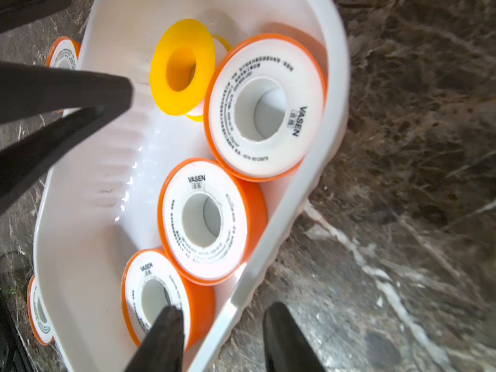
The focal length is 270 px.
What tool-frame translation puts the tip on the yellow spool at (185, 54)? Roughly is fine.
left 27 millimeters, up 67 millimeters, forward 129 millimeters
